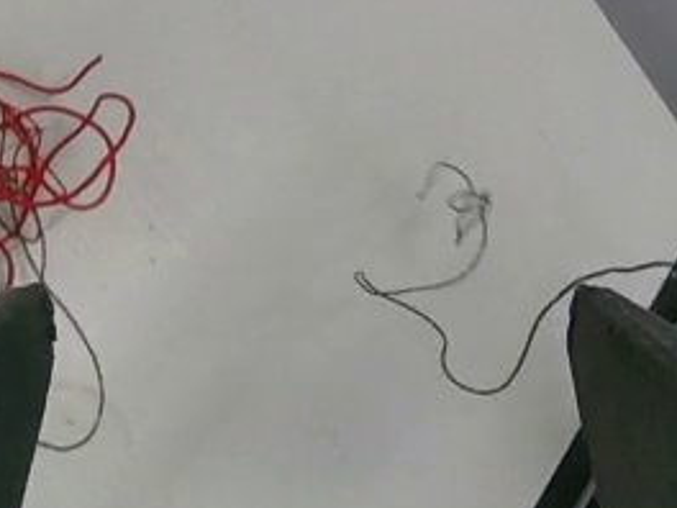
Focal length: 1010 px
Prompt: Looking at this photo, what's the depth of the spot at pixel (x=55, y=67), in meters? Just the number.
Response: 0.475

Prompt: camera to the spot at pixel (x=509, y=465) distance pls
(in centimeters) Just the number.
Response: 59.3

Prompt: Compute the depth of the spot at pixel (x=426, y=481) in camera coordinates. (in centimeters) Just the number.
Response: 55.4

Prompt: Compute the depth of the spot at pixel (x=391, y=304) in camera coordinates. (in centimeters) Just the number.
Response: 56.6

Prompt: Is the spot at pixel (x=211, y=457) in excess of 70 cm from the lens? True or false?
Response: false

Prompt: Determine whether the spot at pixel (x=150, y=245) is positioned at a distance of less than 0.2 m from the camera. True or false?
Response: false

